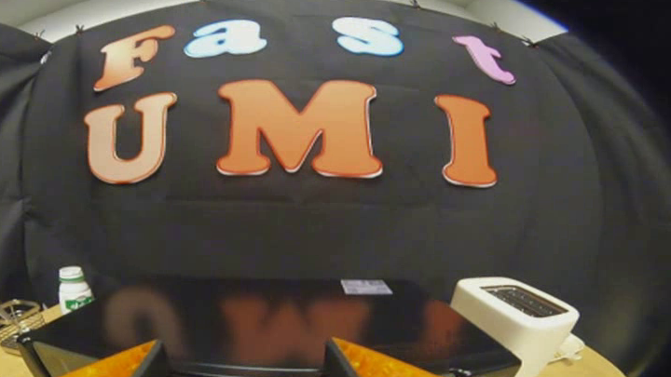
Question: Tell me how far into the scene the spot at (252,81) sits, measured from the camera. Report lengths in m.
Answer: 0.634

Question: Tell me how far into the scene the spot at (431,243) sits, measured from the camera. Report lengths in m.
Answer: 0.658

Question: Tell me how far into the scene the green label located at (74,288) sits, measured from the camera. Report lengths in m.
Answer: 0.311

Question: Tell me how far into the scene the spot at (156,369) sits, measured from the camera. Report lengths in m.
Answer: 0.097

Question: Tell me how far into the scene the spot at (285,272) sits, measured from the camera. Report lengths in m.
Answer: 0.618

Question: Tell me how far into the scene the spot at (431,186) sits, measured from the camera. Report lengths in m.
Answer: 0.673

